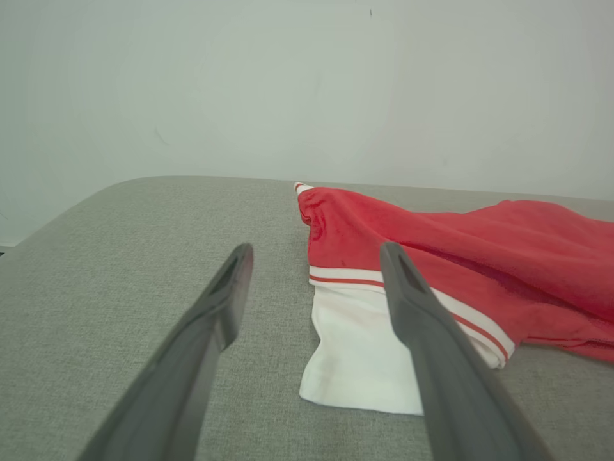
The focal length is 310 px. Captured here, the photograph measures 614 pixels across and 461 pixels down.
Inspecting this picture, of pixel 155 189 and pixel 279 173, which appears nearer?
pixel 155 189

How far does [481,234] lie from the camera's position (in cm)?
24.9

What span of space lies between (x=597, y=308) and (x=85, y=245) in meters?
0.466

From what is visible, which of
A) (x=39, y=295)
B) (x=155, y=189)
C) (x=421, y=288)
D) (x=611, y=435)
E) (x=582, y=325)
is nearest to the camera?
(x=421, y=288)

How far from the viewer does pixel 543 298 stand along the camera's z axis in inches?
8.92

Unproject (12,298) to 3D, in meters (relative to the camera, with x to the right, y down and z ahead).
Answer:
(-0.254, 0.058, 0.255)

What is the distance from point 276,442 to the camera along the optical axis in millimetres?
169

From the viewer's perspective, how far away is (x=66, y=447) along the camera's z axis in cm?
16.5

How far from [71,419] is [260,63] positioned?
58.1 cm

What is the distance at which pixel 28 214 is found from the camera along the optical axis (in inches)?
28.90

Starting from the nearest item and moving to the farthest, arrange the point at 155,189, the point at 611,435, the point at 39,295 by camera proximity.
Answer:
the point at 611,435
the point at 39,295
the point at 155,189

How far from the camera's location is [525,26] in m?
0.520

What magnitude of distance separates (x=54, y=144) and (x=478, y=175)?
0.905 m

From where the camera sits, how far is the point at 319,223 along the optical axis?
0.826 feet

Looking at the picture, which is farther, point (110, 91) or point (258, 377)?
point (110, 91)

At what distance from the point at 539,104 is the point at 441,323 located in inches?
27.54

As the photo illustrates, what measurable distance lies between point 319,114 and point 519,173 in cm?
43.3

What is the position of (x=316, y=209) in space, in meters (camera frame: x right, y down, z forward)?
(0.008, -0.017, 0.255)

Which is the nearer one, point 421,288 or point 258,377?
point 421,288

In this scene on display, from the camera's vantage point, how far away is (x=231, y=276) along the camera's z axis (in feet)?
0.295

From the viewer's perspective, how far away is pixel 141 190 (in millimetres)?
452

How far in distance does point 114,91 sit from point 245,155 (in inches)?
10.97

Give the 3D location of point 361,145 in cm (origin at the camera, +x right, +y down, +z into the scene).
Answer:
(10.9, -17.1, 62.7)
